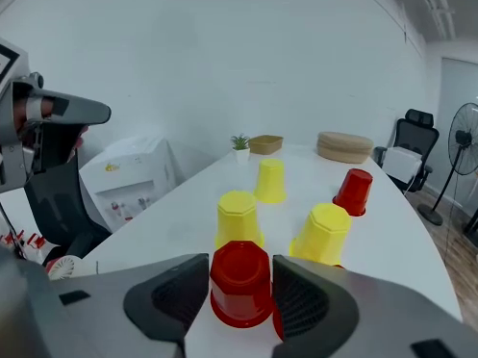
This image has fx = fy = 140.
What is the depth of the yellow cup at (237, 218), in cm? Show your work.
Real size ~ 4.7 cm
Opposite edges: (217, 220), (256, 218)
Size in the image = sqrt((256 - 217)**2 + (220 - 218)**2) = 39 px
Depth = focal length * real size / size in the image = 140 * 4.7 / 39 = 16.9 cm
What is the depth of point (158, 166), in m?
0.474
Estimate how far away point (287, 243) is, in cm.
21.0
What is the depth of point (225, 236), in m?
0.181
